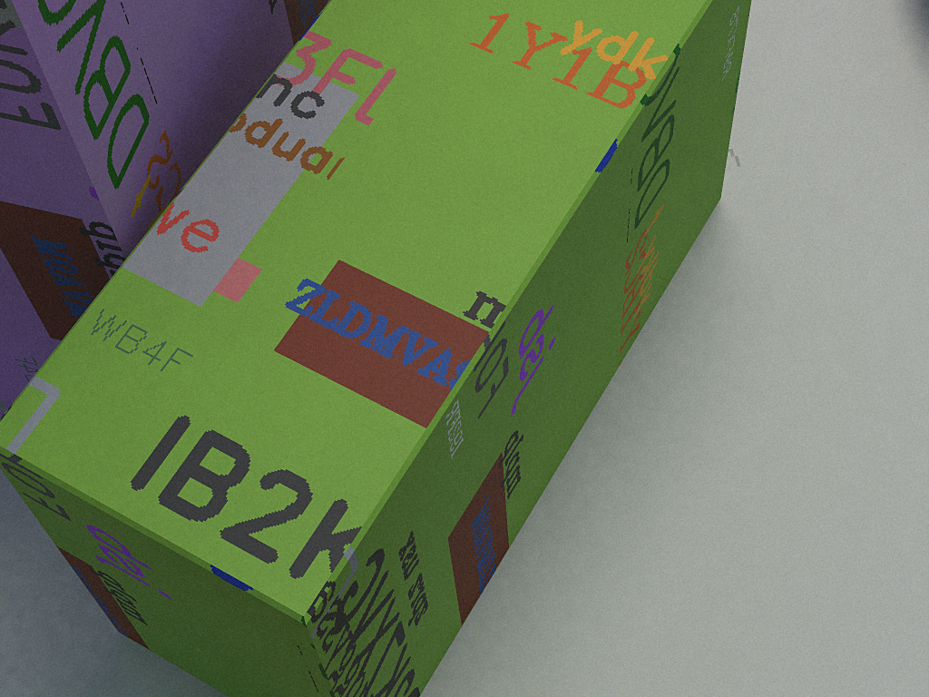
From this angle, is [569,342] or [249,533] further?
[569,342]

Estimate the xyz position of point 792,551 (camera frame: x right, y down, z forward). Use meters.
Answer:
(0.068, 0.042, 0.335)

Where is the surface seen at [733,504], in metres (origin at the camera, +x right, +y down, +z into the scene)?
(0.057, 0.033, 0.341)

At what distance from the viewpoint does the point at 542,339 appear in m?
0.29

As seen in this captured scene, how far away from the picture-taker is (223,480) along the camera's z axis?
9.76 inches

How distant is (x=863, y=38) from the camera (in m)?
0.40

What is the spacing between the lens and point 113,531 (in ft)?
0.84

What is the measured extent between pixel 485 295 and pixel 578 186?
0.03 m

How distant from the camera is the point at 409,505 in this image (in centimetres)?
25.8

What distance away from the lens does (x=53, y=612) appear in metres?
0.34

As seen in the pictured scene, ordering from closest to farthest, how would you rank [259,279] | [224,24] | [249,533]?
[249,533], [259,279], [224,24]

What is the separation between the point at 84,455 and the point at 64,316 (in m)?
0.06

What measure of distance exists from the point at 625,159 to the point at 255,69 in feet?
0.26

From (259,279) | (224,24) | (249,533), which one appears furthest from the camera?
(224,24)

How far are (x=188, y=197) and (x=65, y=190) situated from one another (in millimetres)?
22

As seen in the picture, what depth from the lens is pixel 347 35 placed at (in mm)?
289

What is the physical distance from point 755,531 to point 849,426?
3.3 centimetres

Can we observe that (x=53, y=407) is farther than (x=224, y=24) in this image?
No

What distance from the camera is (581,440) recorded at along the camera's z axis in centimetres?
35.0

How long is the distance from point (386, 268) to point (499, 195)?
2.3 centimetres

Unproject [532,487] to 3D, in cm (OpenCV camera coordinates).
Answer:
(1.4, 2.9, 33.3)

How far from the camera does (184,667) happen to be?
12.79 inches
